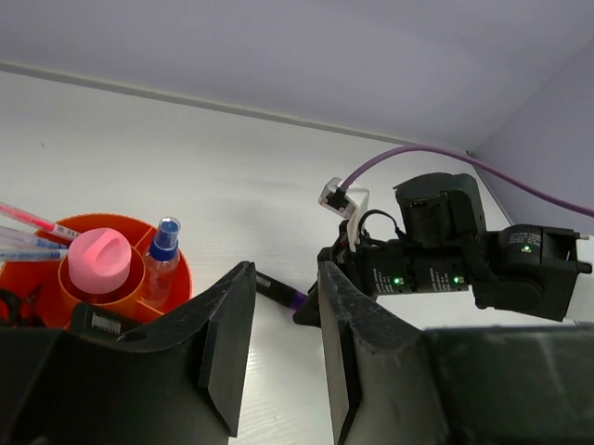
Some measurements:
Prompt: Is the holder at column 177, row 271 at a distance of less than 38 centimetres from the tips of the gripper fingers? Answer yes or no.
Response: Yes

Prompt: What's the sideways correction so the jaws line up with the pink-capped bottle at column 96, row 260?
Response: Left 13.7 centimetres

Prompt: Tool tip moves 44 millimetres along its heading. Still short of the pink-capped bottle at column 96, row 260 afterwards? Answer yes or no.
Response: Yes

